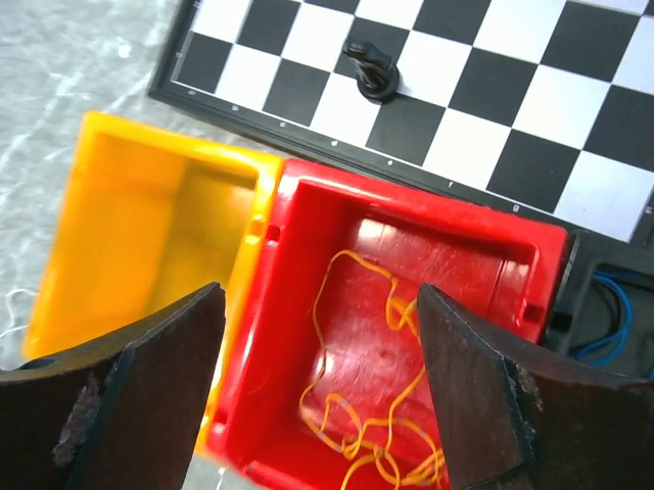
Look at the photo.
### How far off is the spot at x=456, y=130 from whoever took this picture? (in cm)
21.7 centimetres

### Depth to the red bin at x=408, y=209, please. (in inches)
6.6 inches

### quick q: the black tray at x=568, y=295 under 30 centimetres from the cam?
Yes

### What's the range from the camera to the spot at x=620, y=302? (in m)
0.206 metres

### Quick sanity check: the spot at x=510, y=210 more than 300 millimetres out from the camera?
No

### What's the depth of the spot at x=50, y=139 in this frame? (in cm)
32.3 centimetres

